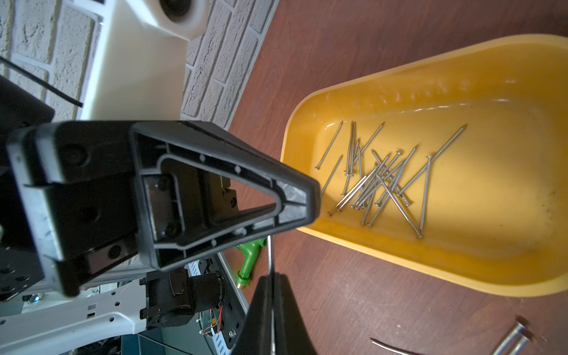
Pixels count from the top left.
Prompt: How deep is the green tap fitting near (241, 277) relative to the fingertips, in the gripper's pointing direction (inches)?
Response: 7.1 inches.

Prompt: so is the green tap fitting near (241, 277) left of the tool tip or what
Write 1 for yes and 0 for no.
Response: 1

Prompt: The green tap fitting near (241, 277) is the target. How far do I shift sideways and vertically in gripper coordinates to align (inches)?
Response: Left by 2.4 inches and down by 9.0 inches.

